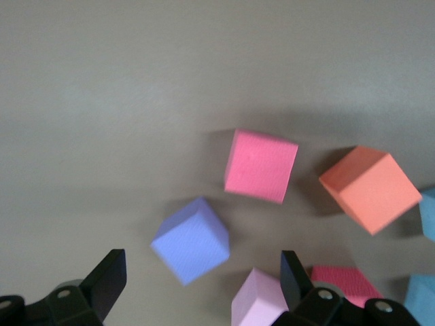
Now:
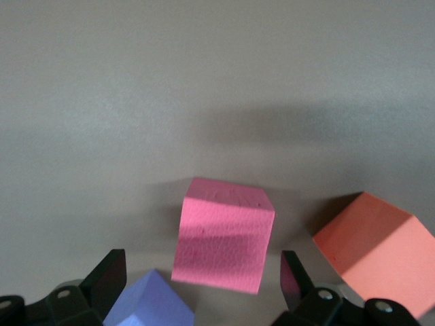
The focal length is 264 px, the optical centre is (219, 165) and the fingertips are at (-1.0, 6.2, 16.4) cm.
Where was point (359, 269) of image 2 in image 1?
[350, 189]
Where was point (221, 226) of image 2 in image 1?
[262, 154]
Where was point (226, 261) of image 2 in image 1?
[263, 178]
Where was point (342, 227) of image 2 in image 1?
[340, 168]
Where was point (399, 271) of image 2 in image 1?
[376, 191]
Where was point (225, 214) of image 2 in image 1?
[265, 146]
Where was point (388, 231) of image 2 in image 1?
[371, 165]
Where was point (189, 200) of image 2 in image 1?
[241, 135]
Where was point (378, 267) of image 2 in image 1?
[363, 189]
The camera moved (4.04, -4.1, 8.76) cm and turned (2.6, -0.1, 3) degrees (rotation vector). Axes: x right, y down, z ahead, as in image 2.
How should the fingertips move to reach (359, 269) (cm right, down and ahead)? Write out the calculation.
Same point in image 1: (350, 189)
Lens distortion: small
With the camera's turn undone = (350, 189) rotated by (-2.6, 0.1, -3) degrees = (353, 194)
Shift in y = 194 - 269 = -75 px
Pixels from centre = 194 - 165 = 29 px
Depth = (focal length * move down - pixels from centre * move ahead) / shift = (264 * (-4.1) - 29 * 8.76) / (-75) = (-1082.4 - 254.04) / (-75) = -1336.44 / (-75) = 17.8 cm
Right of the camera = (x - centre x) * depth / focal length = (359 - 219) * 17.8 / 264 = 9.4 cm
Down from the camera = (y - centre y) * depth / focal length = (269 - 165) * 17.8 / 264 = 7.0 cm
Offset = (right, down, depth) - fingertips = (9.4, 7.0, 17.8) - (-1.0, 6.2, 16.4) = (10.4, 0.8, 1.4) cm
Is that point where the fingertips would close? no
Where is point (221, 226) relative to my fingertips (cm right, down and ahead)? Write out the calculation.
Same point in image 1: (262, 154)
Lens distortion: small
With the camera's turn undone = (262, 154) rotated by (-2.6, 0.1, -3) degrees = (262, 164)
Shift in y = 164 - 226 = -62 px
Pixels from centre = 164 - 165 = -1 px
Depth = (focal length * move down - pixels from centre * move ahead) / shift = (264 * (-4.1) - (-1) * 8.76) / (-62) = (-1082.4 - (-8.76)) / (-62) = -1073.64 / (-62) = 17.3 cm
Right of the camera = (x - centre x) * depth / focal length = (221 - 219) * 17.3 / 264 = 0.1 cm
Down from the camera = (y - centre y) * depth / focal length = (226 - 165) * 17.3 / 264 = 4.0 cm
Offset = (right, down, depth) - fingertips = (0.1, 4.0, 17.3) - (-1.0, 6.2, 16.4) = (1.1, -2.2, 0.9) cm
Is that point where the fingertips would close? no
